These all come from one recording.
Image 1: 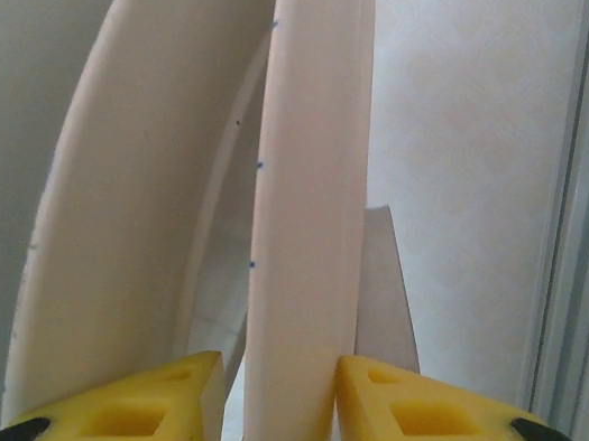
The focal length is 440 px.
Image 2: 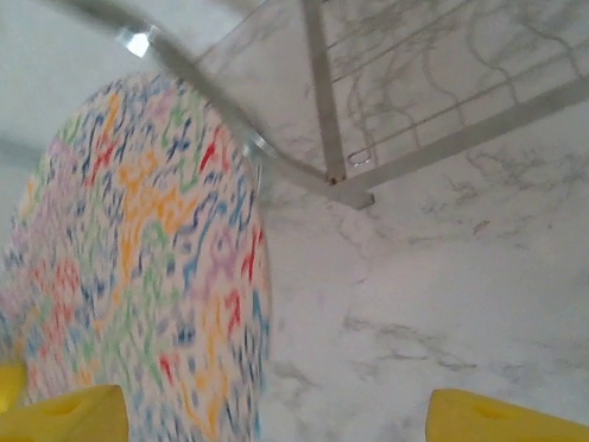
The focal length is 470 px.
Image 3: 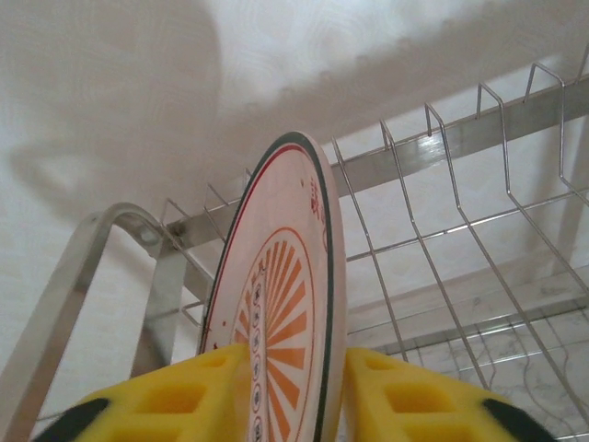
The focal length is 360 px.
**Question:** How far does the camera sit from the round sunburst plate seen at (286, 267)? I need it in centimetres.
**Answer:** 14.1 centimeters.

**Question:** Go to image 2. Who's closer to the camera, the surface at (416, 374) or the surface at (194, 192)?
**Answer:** The surface at (194, 192).

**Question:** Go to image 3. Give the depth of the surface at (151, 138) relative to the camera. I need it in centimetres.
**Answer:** 28.4 centimeters.

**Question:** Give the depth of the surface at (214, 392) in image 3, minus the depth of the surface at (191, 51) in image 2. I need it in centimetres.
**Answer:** -63.2 centimeters.

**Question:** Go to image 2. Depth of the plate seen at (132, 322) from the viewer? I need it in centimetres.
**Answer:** 20.1 centimeters.

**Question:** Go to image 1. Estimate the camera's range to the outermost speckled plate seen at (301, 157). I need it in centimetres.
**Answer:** 6.8 centimeters.

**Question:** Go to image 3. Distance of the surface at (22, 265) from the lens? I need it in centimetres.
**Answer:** 37.3 centimeters.

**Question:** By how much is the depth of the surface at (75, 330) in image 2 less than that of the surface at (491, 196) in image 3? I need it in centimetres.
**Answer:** 14.3 centimeters.

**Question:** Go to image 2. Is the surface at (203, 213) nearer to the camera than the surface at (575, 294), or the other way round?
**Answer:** The surface at (203, 213).

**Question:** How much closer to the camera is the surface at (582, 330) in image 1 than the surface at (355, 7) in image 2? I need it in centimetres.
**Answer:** 13.9 centimeters.

